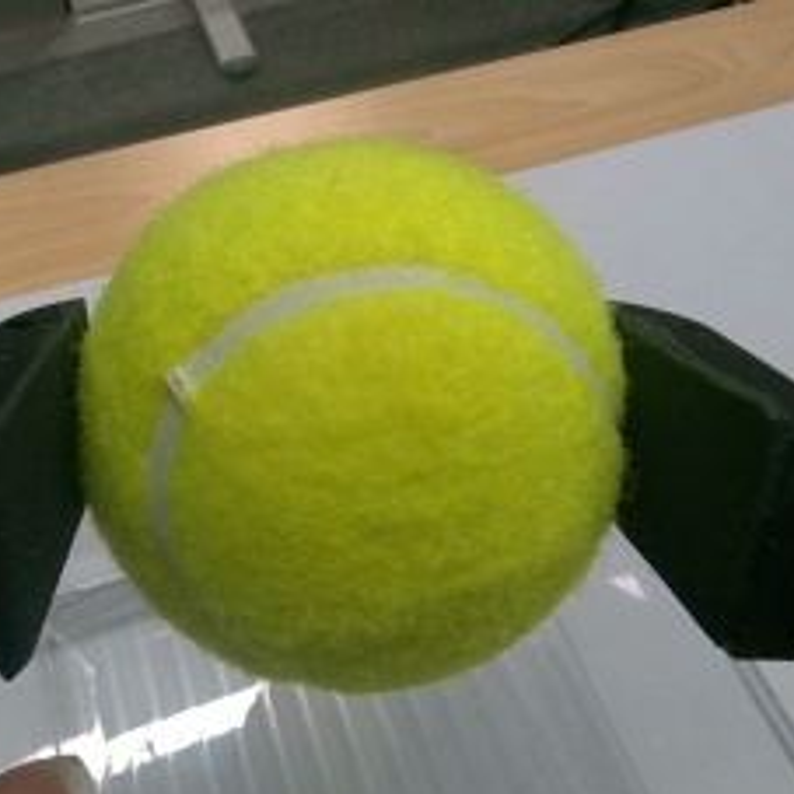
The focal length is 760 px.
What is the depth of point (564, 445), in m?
0.09
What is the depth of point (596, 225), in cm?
31.7
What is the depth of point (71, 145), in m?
1.33
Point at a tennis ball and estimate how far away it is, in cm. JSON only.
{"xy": [351, 390], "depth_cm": 7.9}
